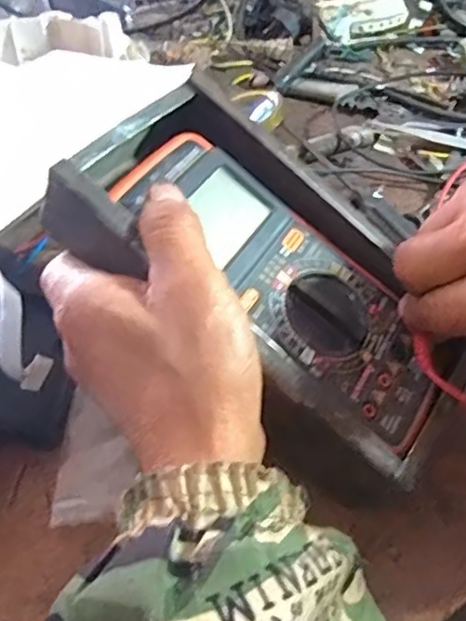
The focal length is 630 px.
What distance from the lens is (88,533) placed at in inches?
11.62

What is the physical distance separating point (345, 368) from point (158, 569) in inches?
5.25

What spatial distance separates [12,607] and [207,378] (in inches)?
5.60

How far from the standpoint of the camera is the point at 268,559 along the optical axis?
195mm

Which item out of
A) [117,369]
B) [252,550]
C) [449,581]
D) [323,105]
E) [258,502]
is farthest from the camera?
[323,105]

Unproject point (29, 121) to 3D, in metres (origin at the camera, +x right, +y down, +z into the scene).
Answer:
(-0.143, -0.134, 0.446)

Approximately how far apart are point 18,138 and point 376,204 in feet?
0.818

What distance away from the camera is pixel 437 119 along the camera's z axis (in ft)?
1.661

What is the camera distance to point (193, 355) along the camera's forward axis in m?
0.229

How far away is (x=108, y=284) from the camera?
254 millimetres

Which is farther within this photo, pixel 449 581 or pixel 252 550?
pixel 449 581

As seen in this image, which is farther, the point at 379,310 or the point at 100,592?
the point at 379,310

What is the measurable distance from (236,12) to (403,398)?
0.528 m

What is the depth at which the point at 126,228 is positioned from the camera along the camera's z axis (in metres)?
0.265

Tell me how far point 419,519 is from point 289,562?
4.87 inches

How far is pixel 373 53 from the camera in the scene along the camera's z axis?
0.608 meters

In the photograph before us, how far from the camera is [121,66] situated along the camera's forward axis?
46.8 centimetres

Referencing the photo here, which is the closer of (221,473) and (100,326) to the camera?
(221,473)

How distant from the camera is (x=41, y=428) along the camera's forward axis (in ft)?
1.060

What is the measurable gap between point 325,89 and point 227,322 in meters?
0.373

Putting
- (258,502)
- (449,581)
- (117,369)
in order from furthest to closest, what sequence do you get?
(449,581)
(117,369)
(258,502)

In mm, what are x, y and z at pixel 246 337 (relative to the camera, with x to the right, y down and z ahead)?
(5, 10, 237)

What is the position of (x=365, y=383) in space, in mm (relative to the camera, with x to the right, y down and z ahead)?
(62, 34, 291)
